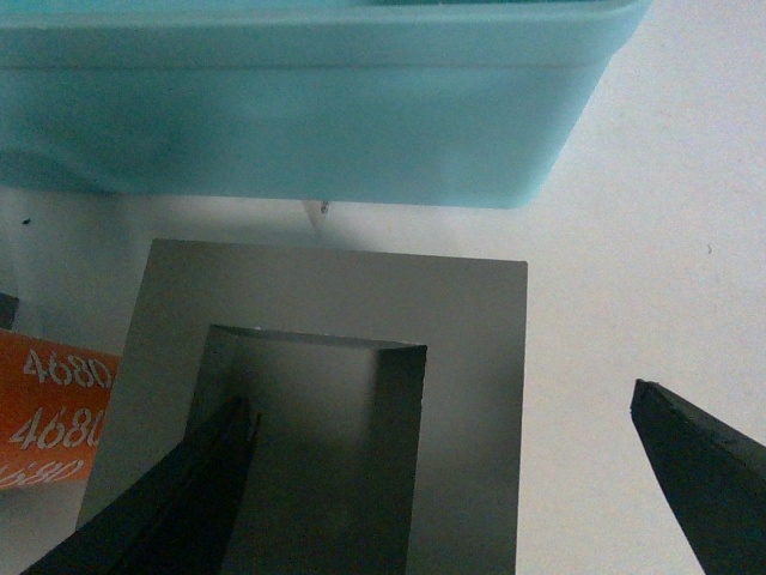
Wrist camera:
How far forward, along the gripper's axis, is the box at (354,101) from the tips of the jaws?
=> Approx. 5.3 centimetres.
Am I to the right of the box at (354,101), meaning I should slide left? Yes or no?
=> yes
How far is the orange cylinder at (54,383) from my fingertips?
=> It's 10.9 centimetres.
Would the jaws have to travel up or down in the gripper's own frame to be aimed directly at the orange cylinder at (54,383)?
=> It's down.
